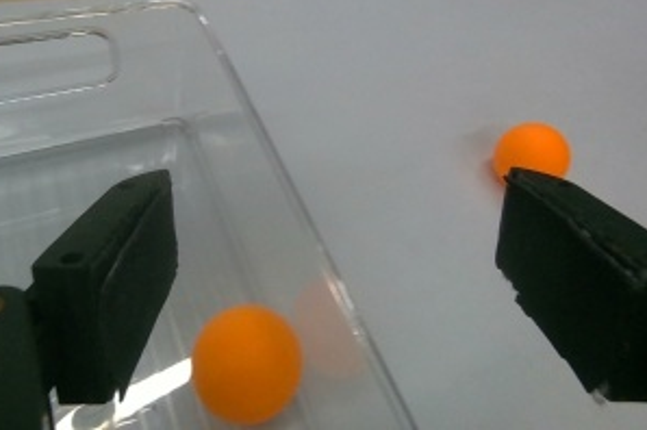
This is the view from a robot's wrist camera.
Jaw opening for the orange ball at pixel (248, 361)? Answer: Somewhere near 0.040 m.
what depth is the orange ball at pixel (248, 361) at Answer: Roughly 0.162 m.
